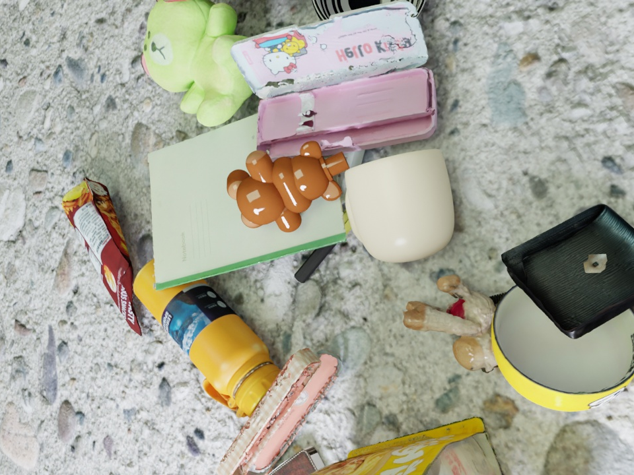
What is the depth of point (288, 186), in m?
0.60
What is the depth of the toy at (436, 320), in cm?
57.4
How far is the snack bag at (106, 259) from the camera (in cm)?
82.8
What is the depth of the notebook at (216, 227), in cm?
70.0
